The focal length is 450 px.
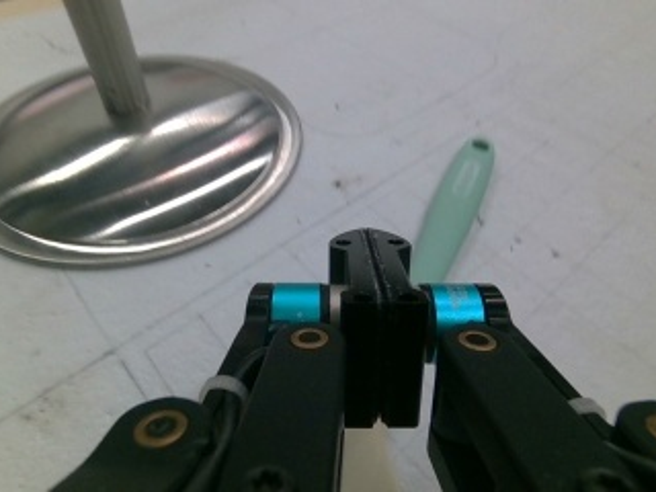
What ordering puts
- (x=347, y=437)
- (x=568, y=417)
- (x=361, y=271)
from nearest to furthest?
1. (x=568, y=417)
2. (x=361, y=271)
3. (x=347, y=437)

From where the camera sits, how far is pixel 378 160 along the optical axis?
202 millimetres

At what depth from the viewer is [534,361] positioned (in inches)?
2.65

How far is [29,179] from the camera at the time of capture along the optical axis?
170 millimetres

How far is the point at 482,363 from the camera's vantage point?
65mm

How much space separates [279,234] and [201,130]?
6.9cm

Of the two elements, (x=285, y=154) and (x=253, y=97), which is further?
(x=253, y=97)

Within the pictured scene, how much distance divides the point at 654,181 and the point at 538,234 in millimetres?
75

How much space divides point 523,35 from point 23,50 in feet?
1.019

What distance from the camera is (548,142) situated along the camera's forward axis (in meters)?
0.219

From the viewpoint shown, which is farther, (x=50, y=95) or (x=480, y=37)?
(x=480, y=37)

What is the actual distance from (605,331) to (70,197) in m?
0.198

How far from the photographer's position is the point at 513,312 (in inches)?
6.01

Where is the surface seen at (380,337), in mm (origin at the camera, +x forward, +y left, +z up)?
(76, -9, -16)

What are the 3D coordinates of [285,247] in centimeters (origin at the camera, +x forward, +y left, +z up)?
(16.6, 1.6, 0.0)

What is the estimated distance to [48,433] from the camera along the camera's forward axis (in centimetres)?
11.8

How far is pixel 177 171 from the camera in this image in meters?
0.183

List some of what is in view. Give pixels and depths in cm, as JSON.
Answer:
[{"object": "utensil", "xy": [454, 206], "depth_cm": 18.1}]
